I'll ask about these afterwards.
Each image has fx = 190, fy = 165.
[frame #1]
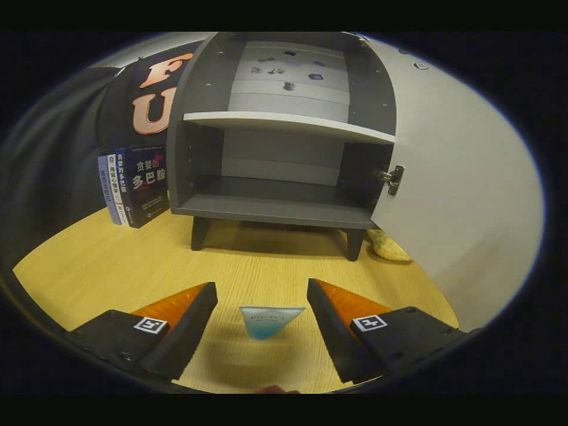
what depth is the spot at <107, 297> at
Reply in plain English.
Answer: Its depth is about 18.3 cm.
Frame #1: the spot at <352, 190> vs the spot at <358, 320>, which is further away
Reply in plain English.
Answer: That's the spot at <352, 190>.
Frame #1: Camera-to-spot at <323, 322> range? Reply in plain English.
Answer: That's 10.1 cm.
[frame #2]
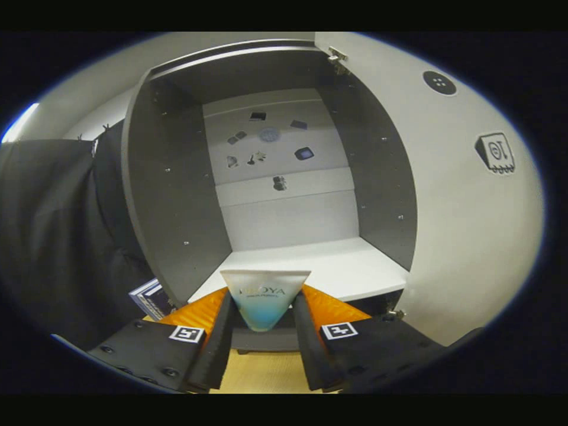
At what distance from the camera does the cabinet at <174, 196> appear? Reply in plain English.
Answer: Looks like 30.2 cm.
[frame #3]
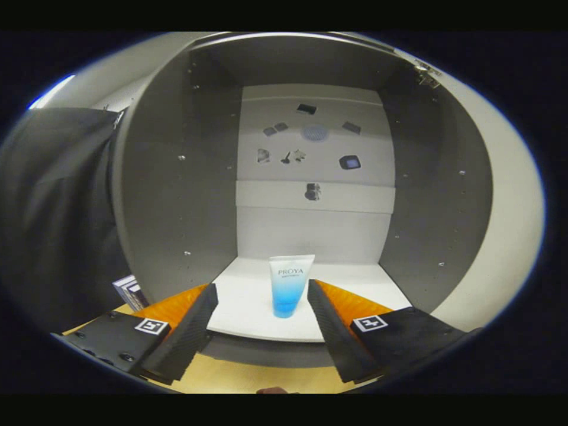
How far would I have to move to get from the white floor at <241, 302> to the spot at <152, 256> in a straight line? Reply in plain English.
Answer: Straight line: 17.8 cm.
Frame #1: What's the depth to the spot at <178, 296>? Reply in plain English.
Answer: Maybe 10.6 cm.
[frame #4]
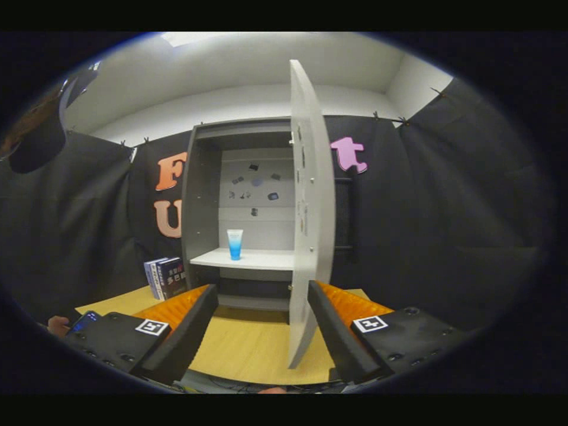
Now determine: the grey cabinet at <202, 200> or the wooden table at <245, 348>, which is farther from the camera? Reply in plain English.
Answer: Probably the grey cabinet.
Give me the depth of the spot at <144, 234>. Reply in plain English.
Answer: The camera is 100.3 cm from the spot at <144, 234>.
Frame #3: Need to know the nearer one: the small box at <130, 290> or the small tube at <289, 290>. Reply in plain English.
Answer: the small tube
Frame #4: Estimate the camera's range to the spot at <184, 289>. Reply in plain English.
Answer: Roughly 79.3 cm.
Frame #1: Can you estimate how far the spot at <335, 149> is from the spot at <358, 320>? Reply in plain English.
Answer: Roughly 59.1 cm in a straight line.
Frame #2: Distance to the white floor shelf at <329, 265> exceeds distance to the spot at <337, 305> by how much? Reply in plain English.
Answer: I'd say 25.9 cm.
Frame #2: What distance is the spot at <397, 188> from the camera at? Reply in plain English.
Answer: About 27.8 cm from the camera.
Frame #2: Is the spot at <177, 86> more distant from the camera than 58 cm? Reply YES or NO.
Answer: NO
